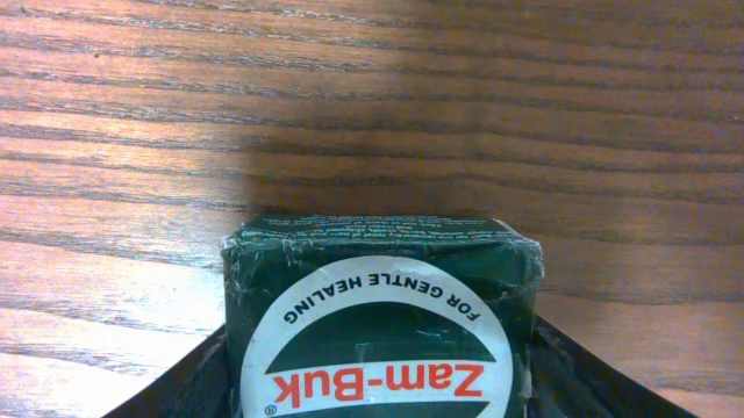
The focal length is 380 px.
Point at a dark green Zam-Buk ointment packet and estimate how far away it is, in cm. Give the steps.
Pixel: (380, 305)
Endpoints: (227, 316), (533, 316)
Size in the image = 533 − 227 = 306 px
Physical size ≈ 6.0 cm
Distance from the camera = focal length × physical size / size in the image = 380 × 6.0 / 306 = 7.5 cm
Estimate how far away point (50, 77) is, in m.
0.09
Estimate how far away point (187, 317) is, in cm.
9.6
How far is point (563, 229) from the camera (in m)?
0.10
